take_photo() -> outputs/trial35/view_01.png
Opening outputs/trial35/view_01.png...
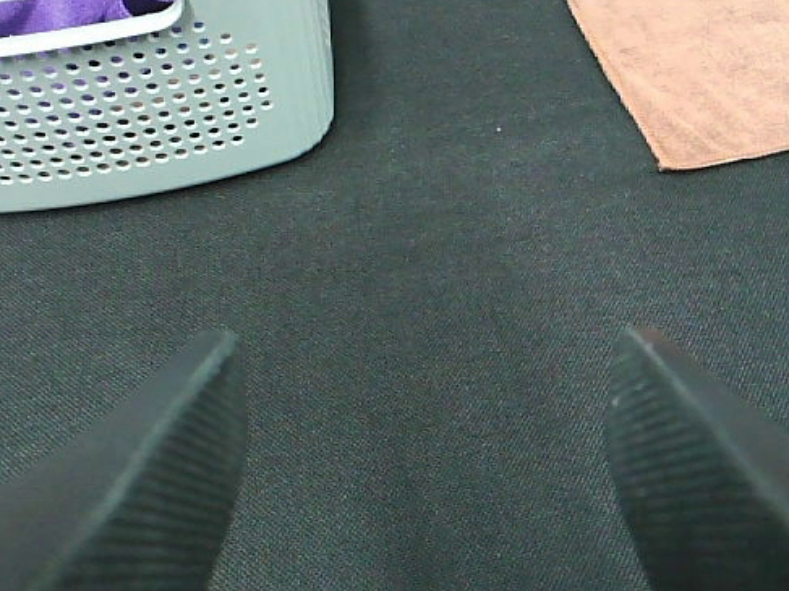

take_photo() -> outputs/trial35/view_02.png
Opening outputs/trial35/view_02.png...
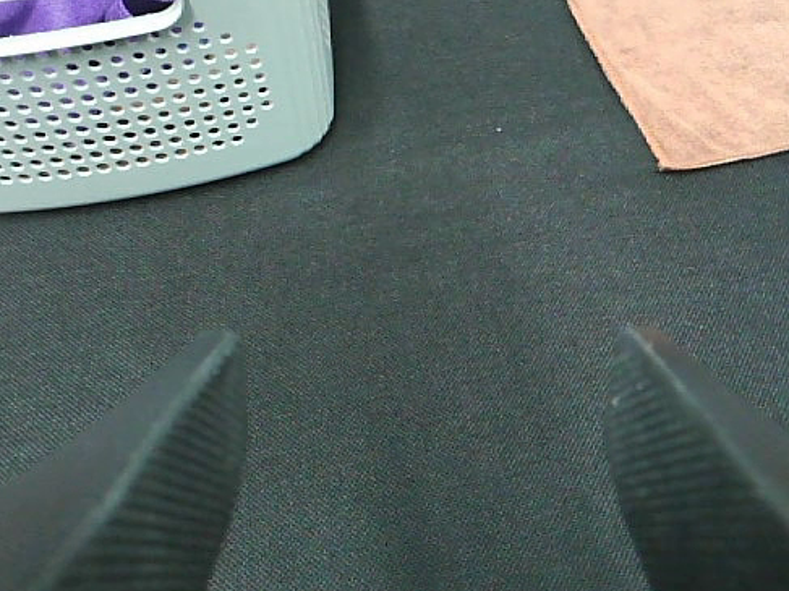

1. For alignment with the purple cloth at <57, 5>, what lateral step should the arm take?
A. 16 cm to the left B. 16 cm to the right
A
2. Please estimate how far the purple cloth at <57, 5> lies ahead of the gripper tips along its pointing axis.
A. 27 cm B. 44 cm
A
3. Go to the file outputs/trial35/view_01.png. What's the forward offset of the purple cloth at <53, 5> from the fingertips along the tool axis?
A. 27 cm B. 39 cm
A
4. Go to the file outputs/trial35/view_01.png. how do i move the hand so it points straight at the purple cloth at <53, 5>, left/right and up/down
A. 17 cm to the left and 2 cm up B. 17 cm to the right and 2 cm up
A
